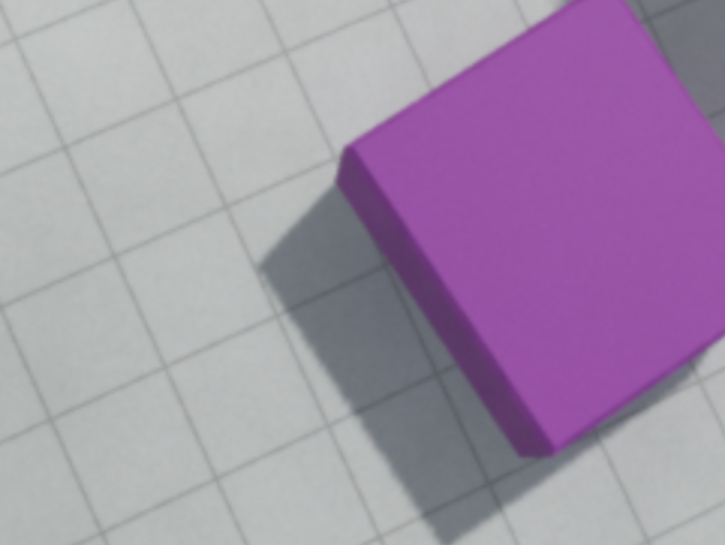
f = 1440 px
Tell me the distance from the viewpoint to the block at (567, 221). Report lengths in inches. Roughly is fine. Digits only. 7
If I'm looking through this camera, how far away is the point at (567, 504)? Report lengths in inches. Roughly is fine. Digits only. 7
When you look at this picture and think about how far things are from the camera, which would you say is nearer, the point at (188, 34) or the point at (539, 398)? point at (539, 398)
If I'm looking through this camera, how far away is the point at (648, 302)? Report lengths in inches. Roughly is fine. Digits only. 7
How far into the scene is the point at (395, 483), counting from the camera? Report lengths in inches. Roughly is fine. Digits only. 7
